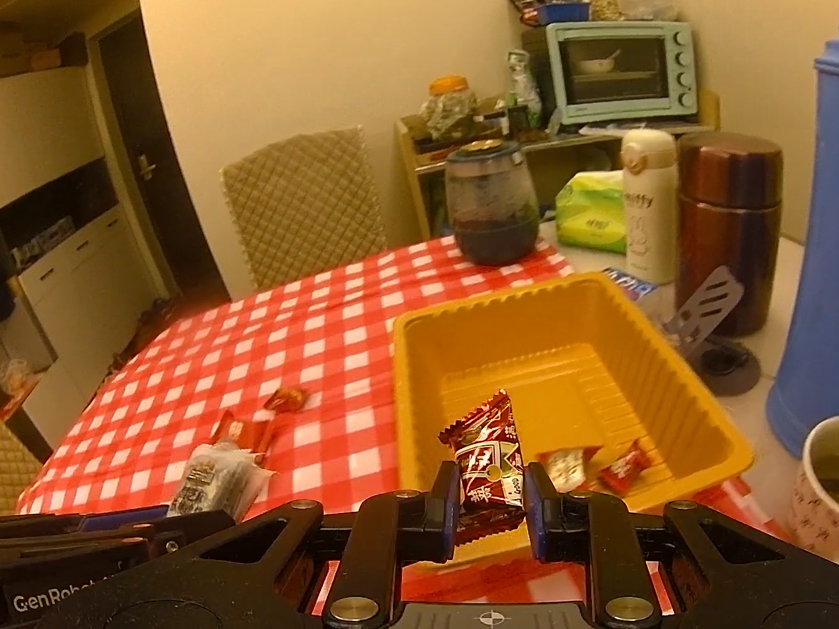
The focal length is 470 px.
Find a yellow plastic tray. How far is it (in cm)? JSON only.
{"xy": [587, 372], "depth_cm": 43.7}
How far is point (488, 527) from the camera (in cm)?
13.1
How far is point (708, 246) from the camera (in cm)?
40.9
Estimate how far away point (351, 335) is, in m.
0.56
